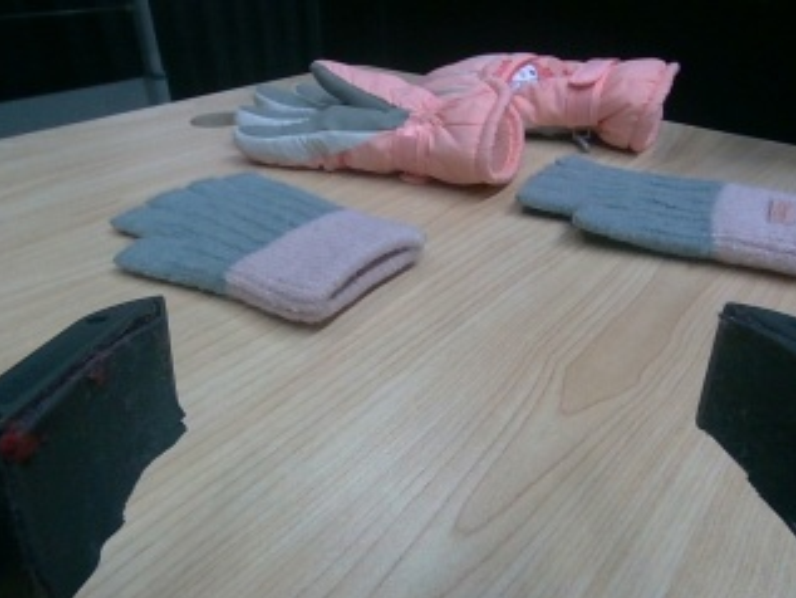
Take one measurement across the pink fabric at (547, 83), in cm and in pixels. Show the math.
True span: about 17.1 cm
Endpoints: (452, 63), (661, 108)
Apparent span = sqrt((661 - 452)^2 + (108 - 63)^2) = 214 px
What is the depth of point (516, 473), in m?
0.160
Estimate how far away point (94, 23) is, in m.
1.436
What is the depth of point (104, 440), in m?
0.072
